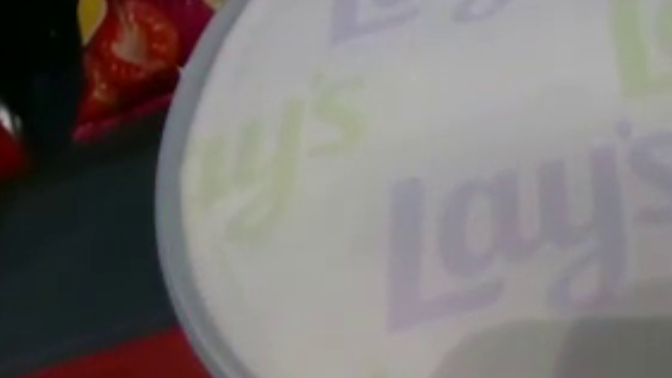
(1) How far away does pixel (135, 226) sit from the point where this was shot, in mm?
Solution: Roughly 425 millimeters.
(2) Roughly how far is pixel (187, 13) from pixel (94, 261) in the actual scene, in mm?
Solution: I'd say 150 millimeters.
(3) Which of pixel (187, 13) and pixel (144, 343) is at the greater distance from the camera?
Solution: My answer is pixel (187, 13).
